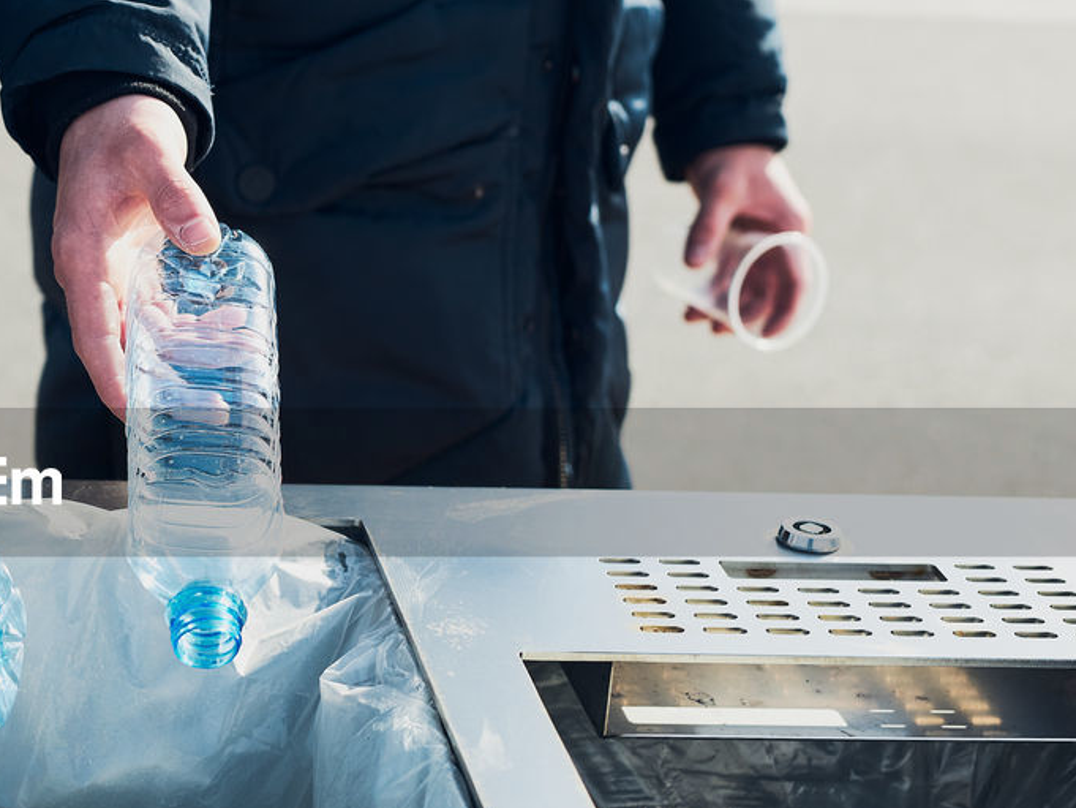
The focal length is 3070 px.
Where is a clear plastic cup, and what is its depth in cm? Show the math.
Location: (759, 288)
Edges: (661, 288), (827, 285)
Apparent span = sqrt((827 - 661)^2 + (288 - 285)^2) = 166 px
Actual span ≈ 9.8 cm
Distance from the camera = focal length * actual span / apparent span = 3070 * 9.8 / 166 = 181.2 cm
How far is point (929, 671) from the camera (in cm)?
134.5
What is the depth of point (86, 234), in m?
1.430
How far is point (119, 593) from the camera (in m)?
1.377
